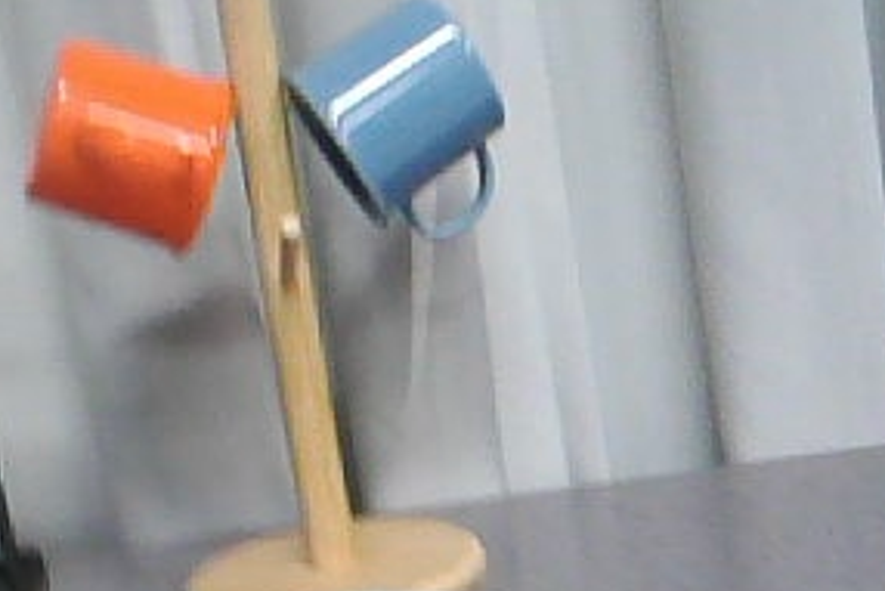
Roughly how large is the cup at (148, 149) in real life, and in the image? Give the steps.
Real size ≈ 7.0 cm
Edge pixels: (46, 118), (221, 171)
Size in pixels = √((221 − 46)² + (171 − 118)²) = 183 px
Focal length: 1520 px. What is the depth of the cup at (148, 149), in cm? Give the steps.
Depth = focal length × real size ÷ size in pixels = 1520 × 7.0 ÷ 183 = 58.1 cm
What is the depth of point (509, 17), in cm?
72.0
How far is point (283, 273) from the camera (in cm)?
63.6
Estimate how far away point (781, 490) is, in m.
0.714
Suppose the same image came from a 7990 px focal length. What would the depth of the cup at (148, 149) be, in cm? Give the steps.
Depth = focal length × real size ÷ size in pixels = 7990 × 7.0 ÷ 183 = 305.6 cm
